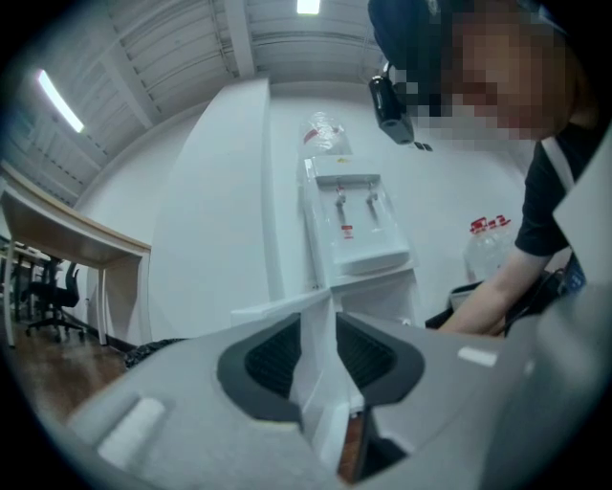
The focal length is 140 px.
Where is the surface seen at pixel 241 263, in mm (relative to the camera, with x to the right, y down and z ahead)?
(-158, 43, 307)

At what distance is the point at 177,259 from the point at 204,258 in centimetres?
8.9

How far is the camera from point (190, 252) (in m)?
0.302

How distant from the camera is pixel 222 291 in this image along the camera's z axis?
29.1cm

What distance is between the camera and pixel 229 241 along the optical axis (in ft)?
1.030

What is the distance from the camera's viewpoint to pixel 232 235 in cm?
31.7

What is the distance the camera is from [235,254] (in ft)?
1.016

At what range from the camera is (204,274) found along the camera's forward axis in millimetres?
295

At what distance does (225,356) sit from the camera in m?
0.049

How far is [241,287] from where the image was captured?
0.297 meters

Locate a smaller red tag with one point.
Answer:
(346,232)

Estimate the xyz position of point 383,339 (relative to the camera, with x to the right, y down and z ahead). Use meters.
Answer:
(0.038, 0.050, 0.063)
